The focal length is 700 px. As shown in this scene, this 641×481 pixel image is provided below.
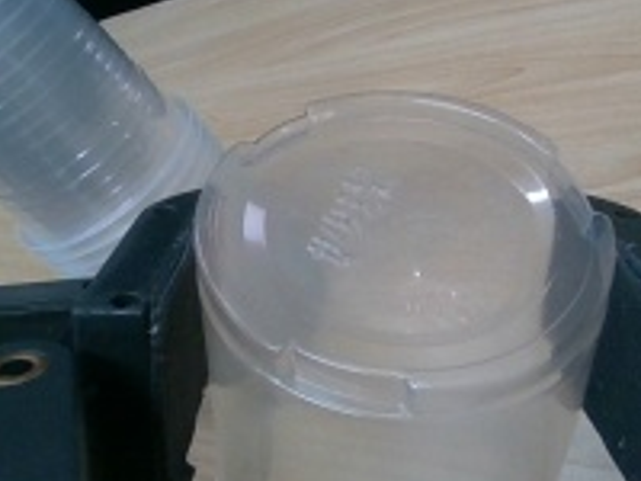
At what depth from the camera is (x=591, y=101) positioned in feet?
0.894

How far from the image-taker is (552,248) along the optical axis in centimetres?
8.8

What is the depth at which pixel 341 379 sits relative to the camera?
78mm

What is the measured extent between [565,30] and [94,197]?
0.222m

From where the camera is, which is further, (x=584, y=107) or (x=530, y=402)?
(x=584, y=107)

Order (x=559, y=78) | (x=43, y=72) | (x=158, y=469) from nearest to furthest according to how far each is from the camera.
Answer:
(x=158, y=469), (x=43, y=72), (x=559, y=78)

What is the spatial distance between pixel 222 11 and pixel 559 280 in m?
0.507

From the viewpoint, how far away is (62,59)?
190mm

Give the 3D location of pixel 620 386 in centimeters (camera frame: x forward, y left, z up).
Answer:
(8.8, -3.8, -1.8)

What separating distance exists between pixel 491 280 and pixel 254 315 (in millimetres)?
29

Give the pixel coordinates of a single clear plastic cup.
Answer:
(392, 312)

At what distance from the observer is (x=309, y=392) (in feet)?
0.256

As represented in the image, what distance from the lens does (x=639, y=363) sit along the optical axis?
0.083 metres

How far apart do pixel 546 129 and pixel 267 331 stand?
22.2 centimetres

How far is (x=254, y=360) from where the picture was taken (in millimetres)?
81

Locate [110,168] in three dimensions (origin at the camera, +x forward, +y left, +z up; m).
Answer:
(0.201, 0.061, 0.021)

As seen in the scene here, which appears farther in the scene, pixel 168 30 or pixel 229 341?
pixel 168 30

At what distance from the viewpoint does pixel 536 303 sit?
0.084 m
